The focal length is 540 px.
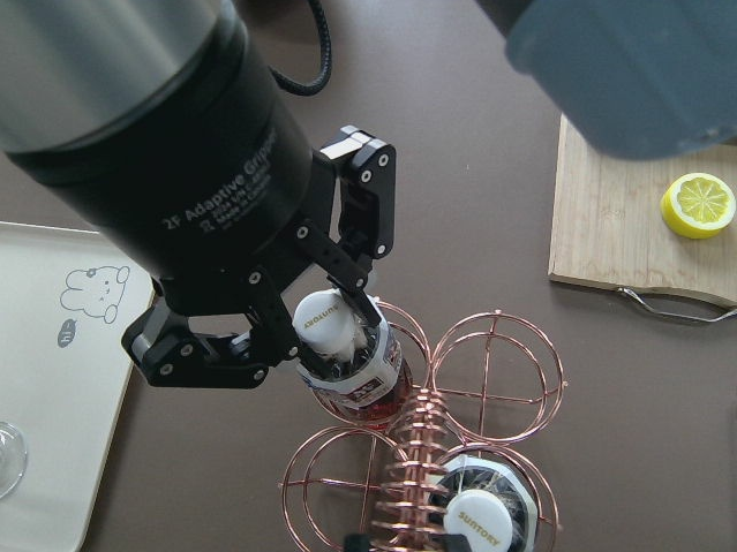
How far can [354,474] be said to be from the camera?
0.460 metres

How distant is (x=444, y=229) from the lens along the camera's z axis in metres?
0.535

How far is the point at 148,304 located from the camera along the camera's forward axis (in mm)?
523

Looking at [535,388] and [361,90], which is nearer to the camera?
[535,388]

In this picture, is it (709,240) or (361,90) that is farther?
(361,90)

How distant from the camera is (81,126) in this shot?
14.0 cm

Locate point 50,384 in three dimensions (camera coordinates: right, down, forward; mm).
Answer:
(-298, 102, 501)

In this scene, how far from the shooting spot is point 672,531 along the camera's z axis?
430mm

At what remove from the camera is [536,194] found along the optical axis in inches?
21.37

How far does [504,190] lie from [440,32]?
21.7cm

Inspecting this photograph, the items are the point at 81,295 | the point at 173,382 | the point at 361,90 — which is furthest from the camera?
the point at 361,90

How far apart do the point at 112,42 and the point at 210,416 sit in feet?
1.329

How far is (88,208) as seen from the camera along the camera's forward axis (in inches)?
6.44

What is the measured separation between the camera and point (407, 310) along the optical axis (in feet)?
1.665

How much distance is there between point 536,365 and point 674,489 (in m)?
0.145

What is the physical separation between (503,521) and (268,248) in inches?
8.25

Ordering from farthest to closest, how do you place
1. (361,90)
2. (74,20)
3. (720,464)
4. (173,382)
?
1. (361,90)
2. (720,464)
3. (173,382)
4. (74,20)

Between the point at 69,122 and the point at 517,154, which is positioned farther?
the point at 517,154

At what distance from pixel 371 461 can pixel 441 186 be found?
27.8cm

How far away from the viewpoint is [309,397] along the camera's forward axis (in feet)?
1.591

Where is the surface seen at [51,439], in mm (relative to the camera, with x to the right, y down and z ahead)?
(-287, 148, 483)

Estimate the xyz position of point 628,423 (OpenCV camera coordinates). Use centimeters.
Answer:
(22.4, 12.7, 46.1)

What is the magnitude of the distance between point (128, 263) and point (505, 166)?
15.64 inches
